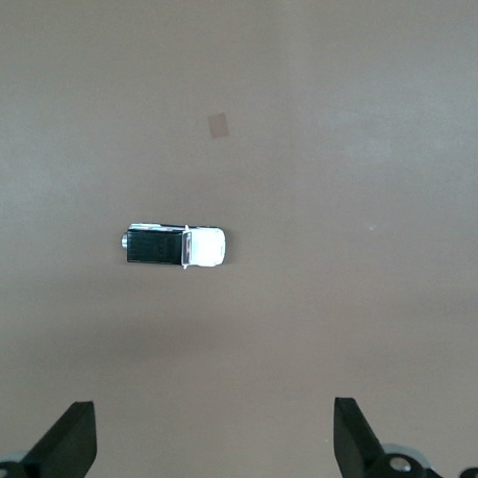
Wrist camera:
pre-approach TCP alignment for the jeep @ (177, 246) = 7 cm left, then 4 cm up
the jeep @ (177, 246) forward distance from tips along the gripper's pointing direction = 35 cm
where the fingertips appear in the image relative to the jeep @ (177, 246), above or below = below
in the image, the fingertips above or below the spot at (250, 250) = below
